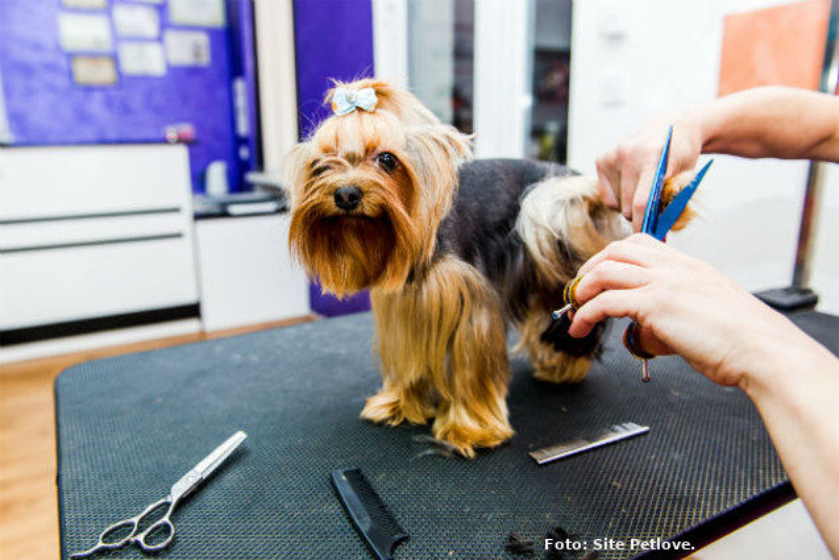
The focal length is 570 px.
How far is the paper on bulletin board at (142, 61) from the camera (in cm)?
434.8
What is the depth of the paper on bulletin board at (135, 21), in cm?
426.2
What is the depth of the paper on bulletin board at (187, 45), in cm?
448.8
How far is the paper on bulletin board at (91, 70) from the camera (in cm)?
424.2
